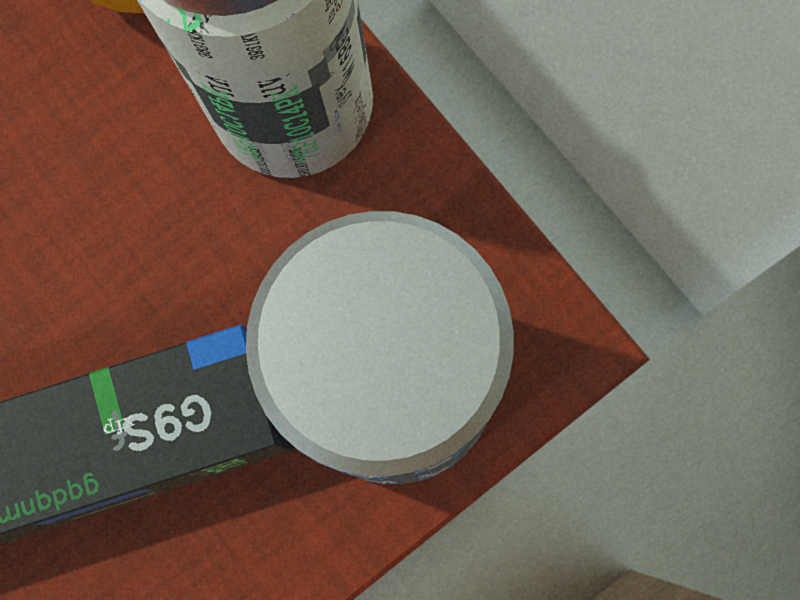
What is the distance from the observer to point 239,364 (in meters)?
0.36

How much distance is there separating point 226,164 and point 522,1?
1.836 feet

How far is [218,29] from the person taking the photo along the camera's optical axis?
0.935 feet

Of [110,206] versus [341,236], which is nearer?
[341,236]

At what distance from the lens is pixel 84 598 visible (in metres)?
0.39

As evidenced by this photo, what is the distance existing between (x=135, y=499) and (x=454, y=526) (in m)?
0.67

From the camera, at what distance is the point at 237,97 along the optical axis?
0.33m

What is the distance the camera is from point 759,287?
105.6cm

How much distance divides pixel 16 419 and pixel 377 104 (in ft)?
0.58

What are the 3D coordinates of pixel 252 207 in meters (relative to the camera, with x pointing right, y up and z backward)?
(-0.057, 0.036, -0.413)

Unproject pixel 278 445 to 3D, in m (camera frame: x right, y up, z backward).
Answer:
(-0.041, -0.049, -0.361)

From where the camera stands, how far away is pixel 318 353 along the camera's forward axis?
0.952 ft

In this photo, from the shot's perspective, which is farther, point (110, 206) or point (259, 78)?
point (110, 206)

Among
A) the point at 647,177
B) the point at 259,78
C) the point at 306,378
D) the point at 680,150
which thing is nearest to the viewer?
the point at 306,378

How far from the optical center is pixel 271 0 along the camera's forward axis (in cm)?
27.8

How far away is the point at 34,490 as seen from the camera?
14.10 inches

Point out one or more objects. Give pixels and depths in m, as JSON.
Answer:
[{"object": "can", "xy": [380, 346], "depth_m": 0.290}]
